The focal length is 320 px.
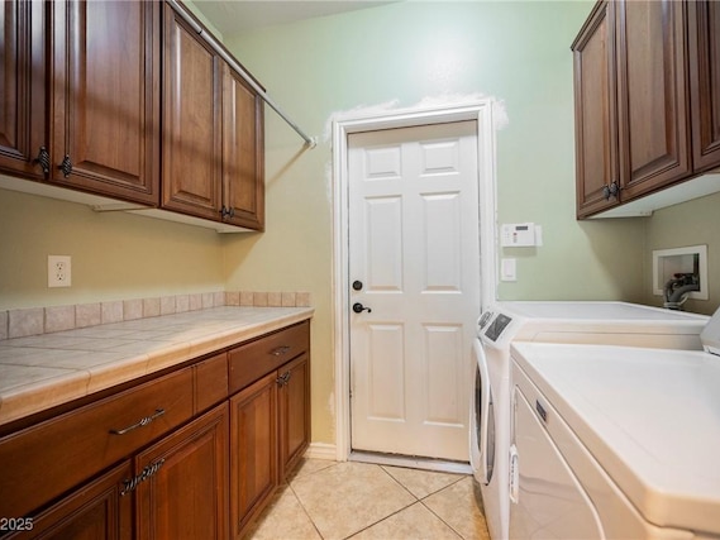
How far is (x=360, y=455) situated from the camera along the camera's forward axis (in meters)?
1.97

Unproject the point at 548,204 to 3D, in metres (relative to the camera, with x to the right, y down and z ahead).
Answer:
(1.02, -0.35, 1.71)

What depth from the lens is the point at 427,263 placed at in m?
1.91

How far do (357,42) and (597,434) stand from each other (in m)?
2.23

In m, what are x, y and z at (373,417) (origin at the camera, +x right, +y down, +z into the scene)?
(0.09, 0.91, 1.98)

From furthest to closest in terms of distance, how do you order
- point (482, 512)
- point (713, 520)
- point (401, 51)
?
1. point (401, 51)
2. point (482, 512)
3. point (713, 520)

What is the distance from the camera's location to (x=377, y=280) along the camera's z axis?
1.98 meters

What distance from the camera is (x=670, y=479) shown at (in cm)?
38

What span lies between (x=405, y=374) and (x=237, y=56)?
232 cm

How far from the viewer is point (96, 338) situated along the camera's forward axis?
1106mm

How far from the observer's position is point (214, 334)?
1152 mm

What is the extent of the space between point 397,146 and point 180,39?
1.18m

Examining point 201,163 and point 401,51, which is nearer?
point 201,163

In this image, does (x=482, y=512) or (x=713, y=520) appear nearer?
(x=713, y=520)

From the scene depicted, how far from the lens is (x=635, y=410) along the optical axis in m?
0.55

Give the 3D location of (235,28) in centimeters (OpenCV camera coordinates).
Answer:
(-80, -156, 210)

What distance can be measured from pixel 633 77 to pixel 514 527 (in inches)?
63.1

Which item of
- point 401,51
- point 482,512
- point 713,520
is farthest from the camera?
point 401,51

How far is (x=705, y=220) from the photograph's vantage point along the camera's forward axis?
4.03 feet

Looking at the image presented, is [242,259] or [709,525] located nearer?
[709,525]

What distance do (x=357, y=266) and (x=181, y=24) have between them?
4.68 feet

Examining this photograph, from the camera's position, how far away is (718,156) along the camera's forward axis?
83 cm

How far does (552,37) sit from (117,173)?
2.16 meters
